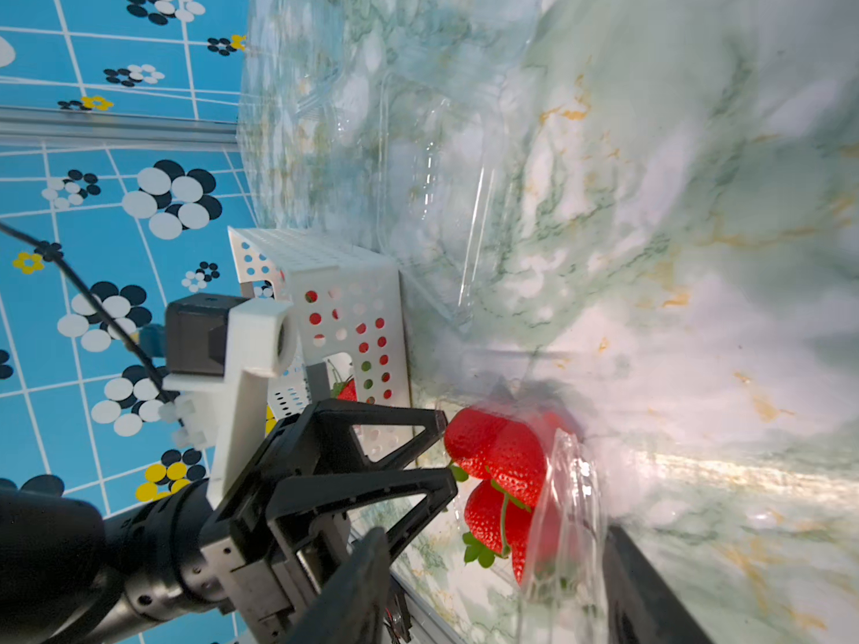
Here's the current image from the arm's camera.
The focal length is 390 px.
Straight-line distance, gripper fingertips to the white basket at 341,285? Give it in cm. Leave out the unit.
20.5

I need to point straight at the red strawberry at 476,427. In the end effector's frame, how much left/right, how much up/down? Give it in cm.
left by 0.4 / down by 5.6

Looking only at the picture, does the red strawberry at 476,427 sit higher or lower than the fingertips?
higher

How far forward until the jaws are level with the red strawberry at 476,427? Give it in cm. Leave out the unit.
11.0

